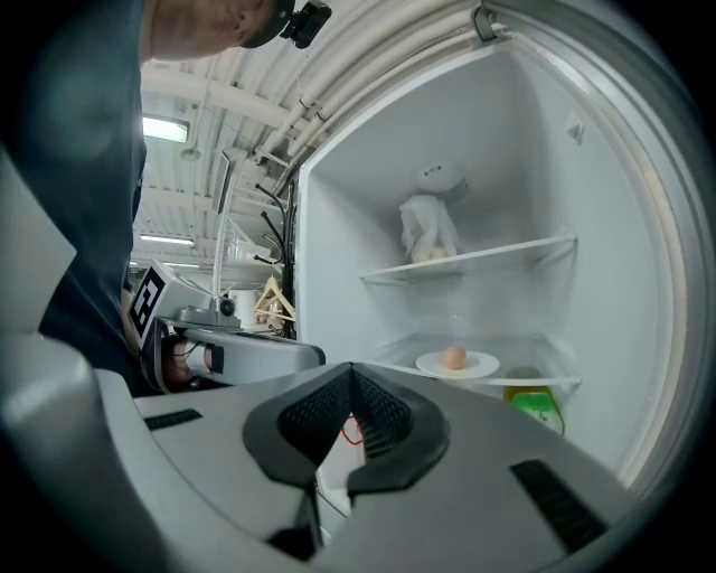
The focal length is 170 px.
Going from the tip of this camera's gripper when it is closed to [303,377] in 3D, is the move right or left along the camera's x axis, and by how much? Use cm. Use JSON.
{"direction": "left", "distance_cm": 2.2}

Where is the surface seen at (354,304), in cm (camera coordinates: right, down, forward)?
(-0.8, 4.7, 38.0)

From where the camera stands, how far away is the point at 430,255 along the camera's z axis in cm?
39.6

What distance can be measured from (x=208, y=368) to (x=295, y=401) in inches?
3.26

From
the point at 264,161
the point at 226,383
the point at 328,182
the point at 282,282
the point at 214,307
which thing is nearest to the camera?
the point at 226,383

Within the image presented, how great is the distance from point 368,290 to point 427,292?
26.0 centimetres

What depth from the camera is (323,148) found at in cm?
28.1

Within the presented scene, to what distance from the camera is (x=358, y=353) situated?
14.62 inches

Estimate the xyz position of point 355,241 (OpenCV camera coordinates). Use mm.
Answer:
(-6, -106, 411)

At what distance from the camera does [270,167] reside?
1.473 meters

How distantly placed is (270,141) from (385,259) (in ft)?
5.321

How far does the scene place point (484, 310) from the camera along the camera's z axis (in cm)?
43.4

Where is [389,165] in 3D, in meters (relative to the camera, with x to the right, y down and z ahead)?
(0.067, -0.246, 0.305)

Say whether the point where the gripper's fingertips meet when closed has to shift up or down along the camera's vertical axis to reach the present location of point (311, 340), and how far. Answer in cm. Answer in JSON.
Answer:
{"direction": "down", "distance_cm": 4.9}

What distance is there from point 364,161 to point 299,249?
0.219m

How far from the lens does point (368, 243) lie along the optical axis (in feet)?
1.474

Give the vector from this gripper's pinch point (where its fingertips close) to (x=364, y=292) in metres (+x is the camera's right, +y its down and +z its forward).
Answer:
(0.023, -0.032, 0.303)

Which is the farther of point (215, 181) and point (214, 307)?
point (215, 181)

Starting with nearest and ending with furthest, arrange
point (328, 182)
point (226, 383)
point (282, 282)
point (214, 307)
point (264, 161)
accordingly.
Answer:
1. point (226, 383)
2. point (214, 307)
3. point (328, 182)
4. point (282, 282)
5. point (264, 161)

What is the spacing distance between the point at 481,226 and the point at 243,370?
0.617 m

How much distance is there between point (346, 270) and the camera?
14.80 inches

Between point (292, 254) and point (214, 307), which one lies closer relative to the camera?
point (214, 307)

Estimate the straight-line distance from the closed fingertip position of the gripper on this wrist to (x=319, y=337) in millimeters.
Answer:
213

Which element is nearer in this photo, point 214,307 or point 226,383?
point 226,383

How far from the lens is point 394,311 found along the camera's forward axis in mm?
498

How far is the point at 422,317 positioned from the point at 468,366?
0.316m

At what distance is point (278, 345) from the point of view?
0.344 ft
